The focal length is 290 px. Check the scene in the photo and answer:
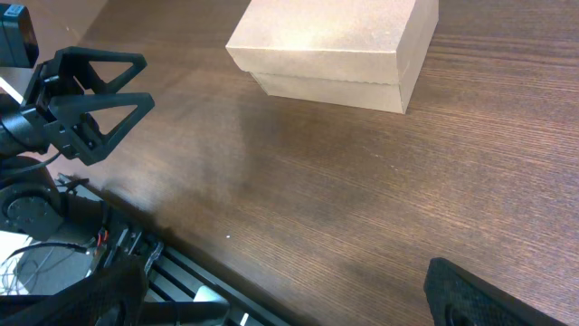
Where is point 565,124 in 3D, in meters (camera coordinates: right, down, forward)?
(0.245, -0.033, 0.256)

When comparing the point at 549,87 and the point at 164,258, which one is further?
the point at 164,258

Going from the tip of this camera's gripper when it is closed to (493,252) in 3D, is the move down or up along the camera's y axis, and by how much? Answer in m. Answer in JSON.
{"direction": "down", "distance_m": 0.041}

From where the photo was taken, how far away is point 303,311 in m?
0.289

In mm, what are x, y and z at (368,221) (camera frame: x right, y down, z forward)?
(83, 60, 296)

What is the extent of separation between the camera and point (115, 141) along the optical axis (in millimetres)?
289

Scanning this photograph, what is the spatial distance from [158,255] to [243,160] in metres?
0.161

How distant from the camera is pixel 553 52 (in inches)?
11.15

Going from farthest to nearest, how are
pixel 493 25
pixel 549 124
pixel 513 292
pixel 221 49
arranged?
pixel 221 49 > pixel 493 25 > pixel 549 124 > pixel 513 292

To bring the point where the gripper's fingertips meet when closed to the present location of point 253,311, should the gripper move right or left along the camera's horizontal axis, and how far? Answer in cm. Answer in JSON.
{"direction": "left", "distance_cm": 3.3}

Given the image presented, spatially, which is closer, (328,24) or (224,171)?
(328,24)

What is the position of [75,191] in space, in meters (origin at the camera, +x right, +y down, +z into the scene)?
(-0.361, 0.051, 0.496)

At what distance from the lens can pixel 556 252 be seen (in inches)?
8.90

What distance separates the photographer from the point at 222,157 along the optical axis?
41.6 cm

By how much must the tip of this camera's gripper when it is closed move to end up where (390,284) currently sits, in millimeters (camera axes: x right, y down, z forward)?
(94, 77, 171)

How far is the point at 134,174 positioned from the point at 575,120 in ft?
1.830

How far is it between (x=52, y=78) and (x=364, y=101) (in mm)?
322

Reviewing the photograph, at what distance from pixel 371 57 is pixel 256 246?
0.233 metres

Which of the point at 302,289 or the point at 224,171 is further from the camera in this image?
the point at 224,171

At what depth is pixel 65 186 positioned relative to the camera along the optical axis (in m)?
0.522

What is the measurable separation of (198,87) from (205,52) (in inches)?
3.05

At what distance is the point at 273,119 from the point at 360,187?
157mm

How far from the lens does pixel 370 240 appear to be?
0.288 meters

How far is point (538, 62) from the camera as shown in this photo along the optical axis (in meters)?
0.285

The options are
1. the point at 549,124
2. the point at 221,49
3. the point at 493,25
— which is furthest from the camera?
the point at 221,49

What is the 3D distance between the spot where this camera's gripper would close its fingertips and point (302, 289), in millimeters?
224

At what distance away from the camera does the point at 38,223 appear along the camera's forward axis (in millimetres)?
335
